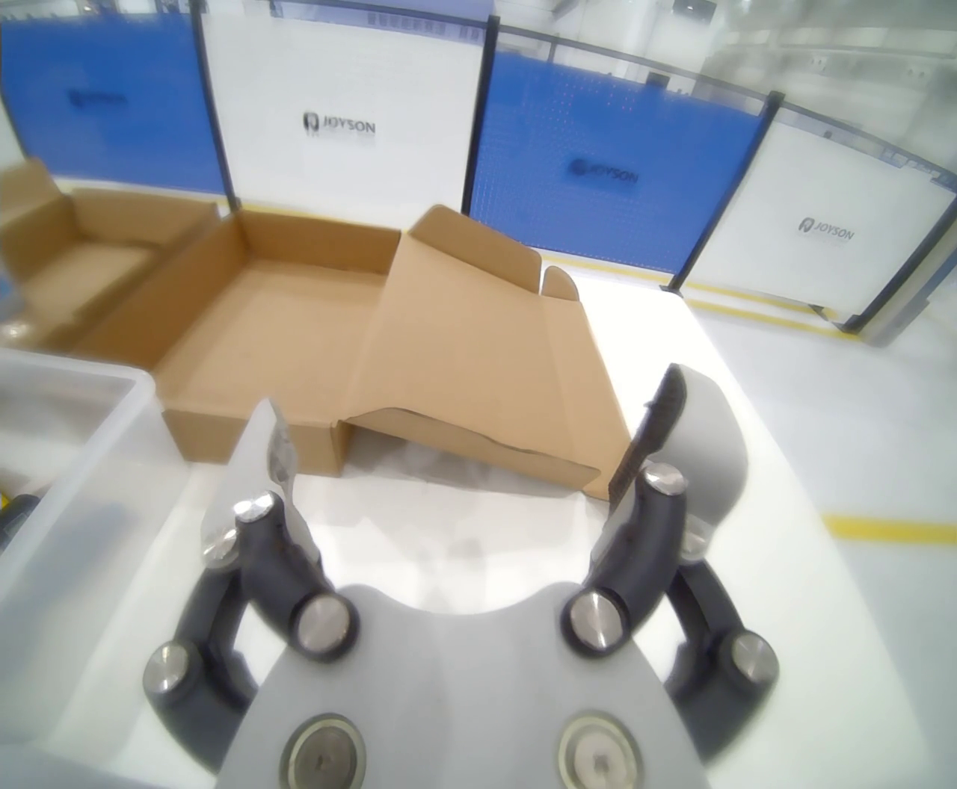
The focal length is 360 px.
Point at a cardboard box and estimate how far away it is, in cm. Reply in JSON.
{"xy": [427, 335], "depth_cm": 34.0}
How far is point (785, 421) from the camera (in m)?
1.78
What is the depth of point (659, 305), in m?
0.57
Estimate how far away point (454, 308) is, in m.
0.39
